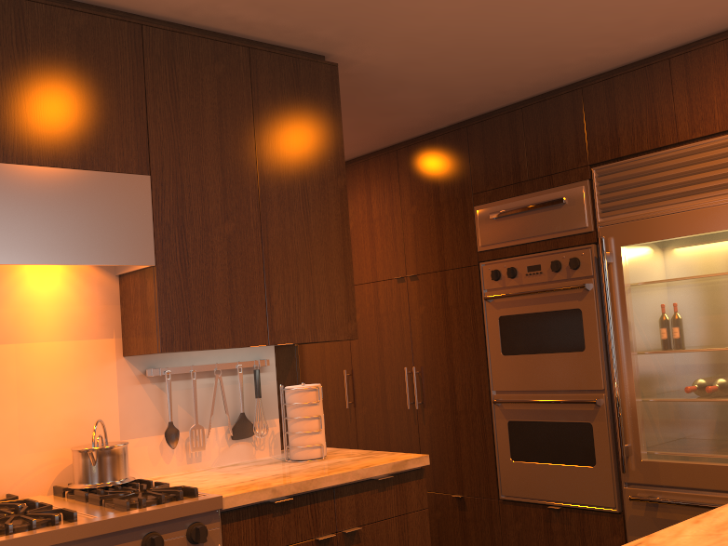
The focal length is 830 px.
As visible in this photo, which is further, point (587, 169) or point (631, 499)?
point (587, 169)

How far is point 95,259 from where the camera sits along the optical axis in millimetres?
2754

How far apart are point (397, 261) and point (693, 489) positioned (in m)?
2.22

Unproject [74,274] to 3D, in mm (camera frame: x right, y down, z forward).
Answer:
(-1046, 7, 3017)

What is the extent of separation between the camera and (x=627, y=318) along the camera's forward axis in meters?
3.86

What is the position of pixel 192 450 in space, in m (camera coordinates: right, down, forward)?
(-0.66, 0.68, 3.18)

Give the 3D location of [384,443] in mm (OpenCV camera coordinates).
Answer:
(133, 1079, 5216)

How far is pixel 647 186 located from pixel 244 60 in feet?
6.31

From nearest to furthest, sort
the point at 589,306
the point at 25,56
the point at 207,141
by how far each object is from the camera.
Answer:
the point at 25,56 → the point at 207,141 → the point at 589,306

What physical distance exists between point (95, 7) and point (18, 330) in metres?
1.15

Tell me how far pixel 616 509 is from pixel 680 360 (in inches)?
31.9

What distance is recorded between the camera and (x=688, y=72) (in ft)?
12.0

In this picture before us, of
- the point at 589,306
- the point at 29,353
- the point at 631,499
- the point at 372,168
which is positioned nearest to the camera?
the point at 29,353

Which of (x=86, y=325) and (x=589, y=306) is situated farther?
(x=589, y=306)

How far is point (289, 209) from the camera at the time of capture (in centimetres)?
329

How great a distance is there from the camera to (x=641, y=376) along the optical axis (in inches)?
151

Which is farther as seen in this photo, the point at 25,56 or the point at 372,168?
the point at 372,168

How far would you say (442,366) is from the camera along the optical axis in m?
4.83

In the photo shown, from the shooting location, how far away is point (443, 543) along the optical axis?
4.82m

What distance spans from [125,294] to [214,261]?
358 millimetres

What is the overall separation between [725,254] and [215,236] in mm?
2160

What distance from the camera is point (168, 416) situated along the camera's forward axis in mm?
3183

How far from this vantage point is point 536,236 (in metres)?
4.29
